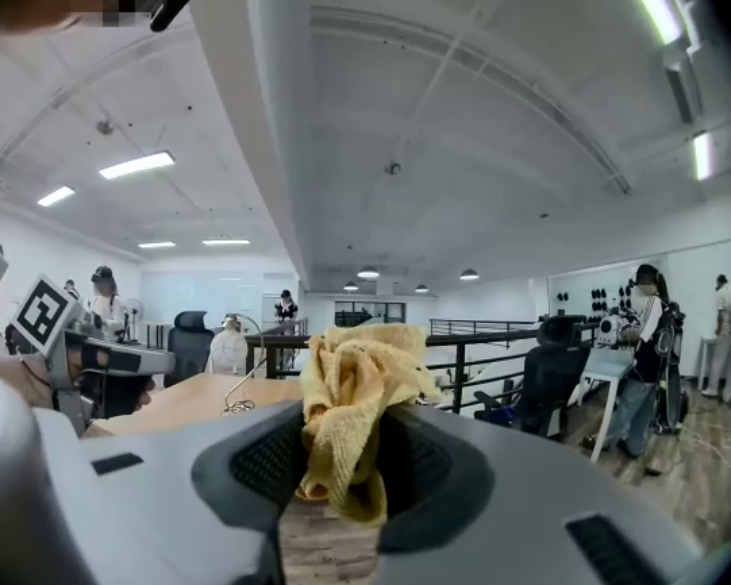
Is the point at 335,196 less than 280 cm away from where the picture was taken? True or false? False
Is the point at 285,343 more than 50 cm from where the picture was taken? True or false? True
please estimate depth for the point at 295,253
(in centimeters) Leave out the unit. 313.8
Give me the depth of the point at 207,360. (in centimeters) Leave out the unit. 121.8
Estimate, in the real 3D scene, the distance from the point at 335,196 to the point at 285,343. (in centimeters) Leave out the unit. 328.9
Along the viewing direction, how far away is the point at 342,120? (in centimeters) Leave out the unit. 208.8
